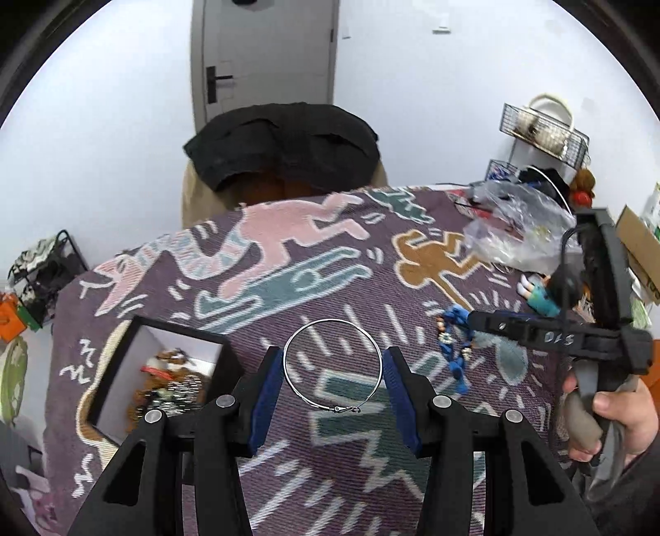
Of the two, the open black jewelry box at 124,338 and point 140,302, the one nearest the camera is the open black jewelry box at 124,338.
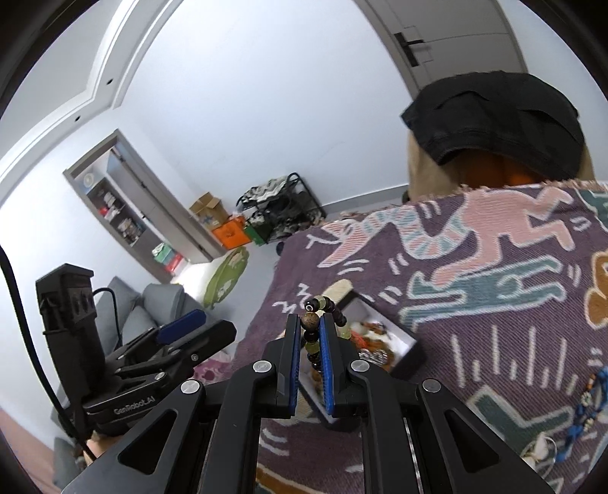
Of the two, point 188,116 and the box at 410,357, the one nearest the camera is the box at 410,357.
